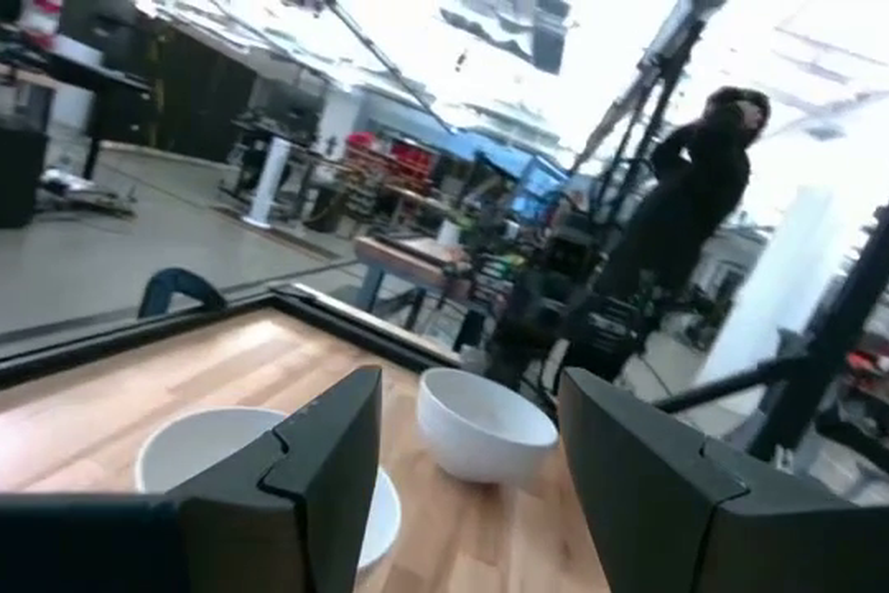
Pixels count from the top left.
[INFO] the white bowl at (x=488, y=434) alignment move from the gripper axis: right: 39mm / down: 217mm
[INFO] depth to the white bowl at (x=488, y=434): 474mm
